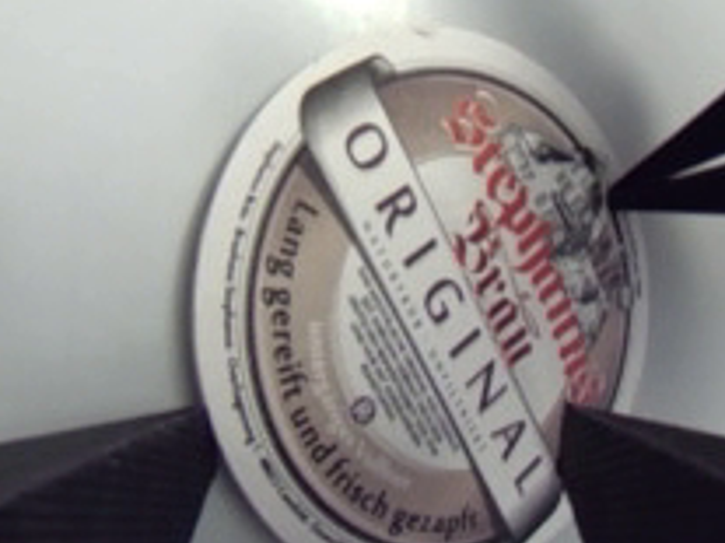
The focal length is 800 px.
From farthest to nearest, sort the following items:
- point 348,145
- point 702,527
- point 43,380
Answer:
1. point 348,145
2. point 43,380
3. point 702,527

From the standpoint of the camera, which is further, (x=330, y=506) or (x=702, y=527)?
(x=330, y=506)

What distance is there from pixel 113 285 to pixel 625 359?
0.338 ft

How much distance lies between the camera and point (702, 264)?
176 millimetres

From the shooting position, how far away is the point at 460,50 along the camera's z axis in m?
0.137

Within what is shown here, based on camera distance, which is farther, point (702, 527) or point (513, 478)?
point (513, 478)

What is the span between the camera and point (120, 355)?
109 mm

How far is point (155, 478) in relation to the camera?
97 mm

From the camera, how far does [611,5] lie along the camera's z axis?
161 mm

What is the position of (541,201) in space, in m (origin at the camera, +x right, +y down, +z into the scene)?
(0.033, -0.013, 0.146)

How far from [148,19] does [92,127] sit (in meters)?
0.019

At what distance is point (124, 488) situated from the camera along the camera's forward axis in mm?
88

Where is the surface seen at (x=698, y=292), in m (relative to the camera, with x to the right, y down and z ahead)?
(0.079, 0.006, 0.175)

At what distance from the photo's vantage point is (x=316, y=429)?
0.401ft

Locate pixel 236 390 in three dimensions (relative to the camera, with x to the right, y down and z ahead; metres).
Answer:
(-0.019, 0.018, 0.115)

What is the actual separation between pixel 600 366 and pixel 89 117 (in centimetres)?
10.6

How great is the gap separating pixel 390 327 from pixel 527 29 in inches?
2.56

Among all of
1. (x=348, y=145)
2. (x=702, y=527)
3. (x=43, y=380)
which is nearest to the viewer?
(x=702, y=527)

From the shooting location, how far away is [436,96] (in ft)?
0.439

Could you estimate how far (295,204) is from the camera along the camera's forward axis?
0.395 feet

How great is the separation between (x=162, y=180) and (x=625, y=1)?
112 mm

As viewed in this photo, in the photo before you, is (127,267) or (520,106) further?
(520,106)

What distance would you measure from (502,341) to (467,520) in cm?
3.3
